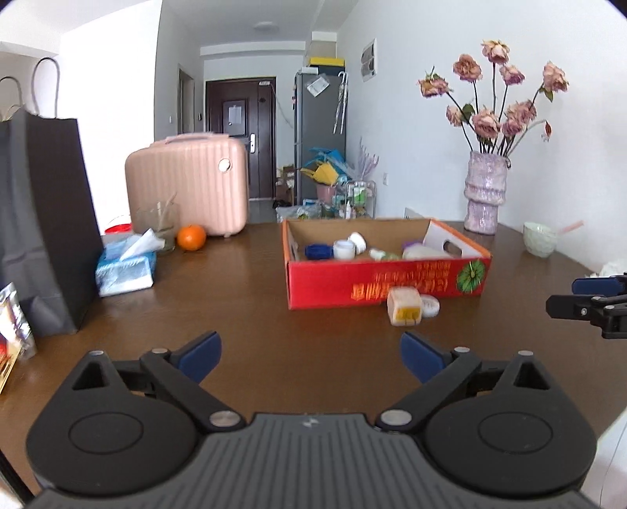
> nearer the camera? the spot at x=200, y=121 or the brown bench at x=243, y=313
the brown bench at x=243, y=313
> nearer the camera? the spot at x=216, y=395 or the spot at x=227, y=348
the spot at x=216, y=395
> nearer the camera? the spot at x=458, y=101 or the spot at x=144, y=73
the spot at x=458, y=101
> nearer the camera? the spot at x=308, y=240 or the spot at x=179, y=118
the spot at x=308, y=240
